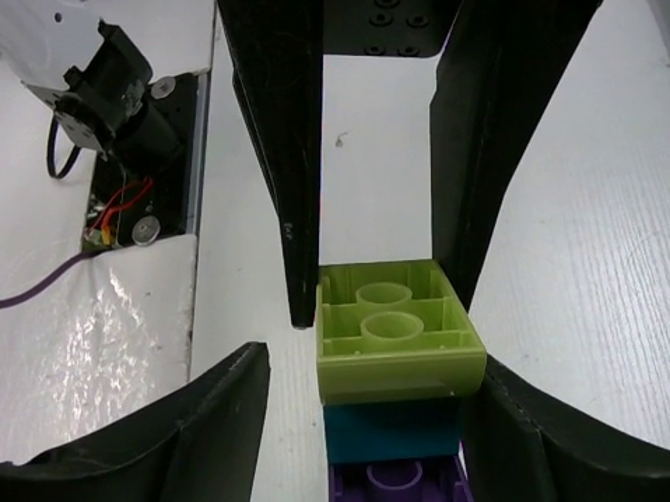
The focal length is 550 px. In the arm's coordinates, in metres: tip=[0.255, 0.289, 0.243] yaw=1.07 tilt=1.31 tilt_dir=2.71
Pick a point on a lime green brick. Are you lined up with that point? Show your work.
Lime green brick: at (396, 334)
Going straight down, the gripper lands at: (359, 354)
Gap right in the image ≈ 0.016 m
Gap up in the image ≈ -0.006 m, after correcting for the viewing angle (in raw pixels, the point is above the landing spot)
Image right, in the arm's axes = (cos(yaw), sin(yaw)) = (cos(1.07), sin(1.07)) = (0.480, 0.877)
Image up, in the arm's axes = (-sin(yaw), cos(yaw)) = (-0.877, 0.480)
Move = gap right × image right + gap up × image up = 0.016 × (0.480, 0.877) + (-0.006) × (-0.877, 0.480) = (0.013, 0.011) m
Target = tip + move = (0.255, 0.289) + (0.013, 0.011) = (0.268, 0.300) m
Length of the move = √(0.013² + 0.011²) = 0.017 m
Lined up (within 0.02 m)? 0.017 < 0.02, so yes
